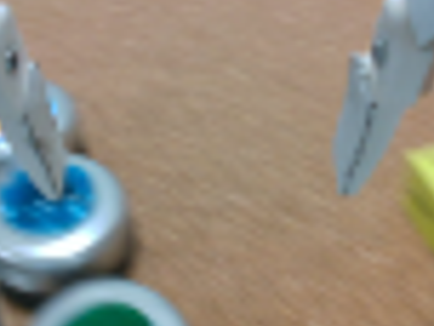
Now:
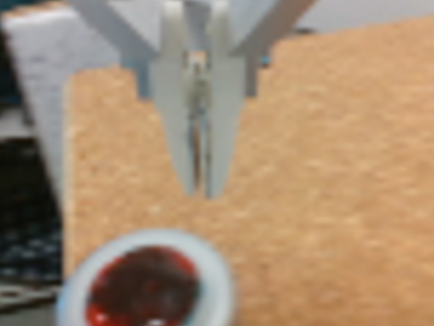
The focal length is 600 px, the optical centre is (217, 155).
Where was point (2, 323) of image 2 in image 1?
out of view
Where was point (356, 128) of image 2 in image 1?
[154, 18]
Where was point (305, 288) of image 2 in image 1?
[122, 113]
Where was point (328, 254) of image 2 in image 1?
[137, 93]
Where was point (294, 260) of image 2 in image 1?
[113, 100]
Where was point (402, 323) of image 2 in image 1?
[187, 119]
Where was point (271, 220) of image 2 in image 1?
[95, 81]
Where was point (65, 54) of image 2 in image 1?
out of view
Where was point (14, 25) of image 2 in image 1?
out of view
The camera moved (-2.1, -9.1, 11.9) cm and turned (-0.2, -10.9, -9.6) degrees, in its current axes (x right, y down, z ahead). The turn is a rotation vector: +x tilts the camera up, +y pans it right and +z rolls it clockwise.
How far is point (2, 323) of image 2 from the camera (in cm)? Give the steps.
Match in image 1: out of view, so can't triangulate
Depth ≈ 168.8 cm
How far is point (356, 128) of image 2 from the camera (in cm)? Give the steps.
Match in image 1: (154, 18)
Lens distortion: small
Corrected for the turn = (154, 18) rotated by (0.2, 10.9, 9.6) degrees = (292, 17)
Shift in y = 17 − 128 = -111 px
Pixels from centre = 17 − 155 = -138 px
Depth = (focal length × move down − pixels from centre × move ahead) ÷ shift = (600 × (-9.1) − (-138) × 11.9) ÷ (-111) = (-5460 − (-1642.2)) ÷ (-111) = -3817.8 ÷ (-111) = 34.4 cm
